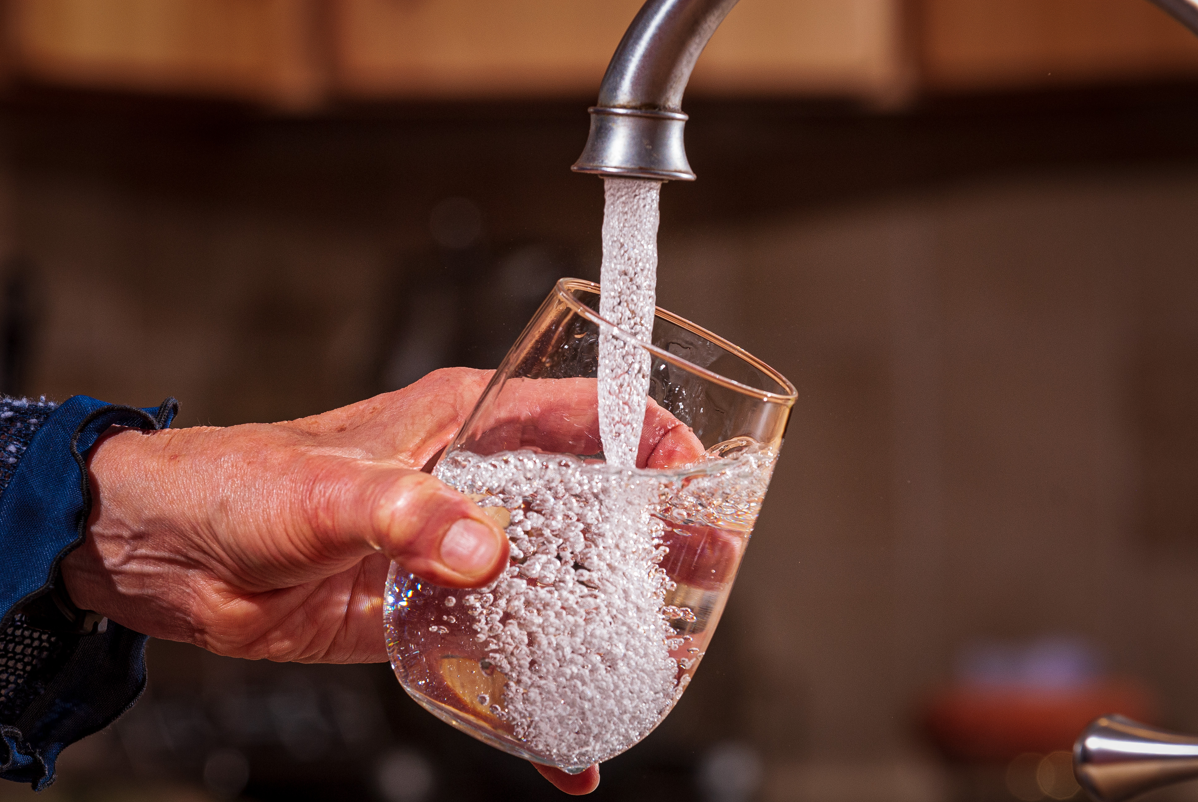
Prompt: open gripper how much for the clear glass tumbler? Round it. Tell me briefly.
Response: Close to 8 centimeters.

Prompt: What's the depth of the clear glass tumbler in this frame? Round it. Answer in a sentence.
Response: It's 41 centimeters away.

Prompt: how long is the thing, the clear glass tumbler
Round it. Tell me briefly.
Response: Somewhere around 11 centimeters.

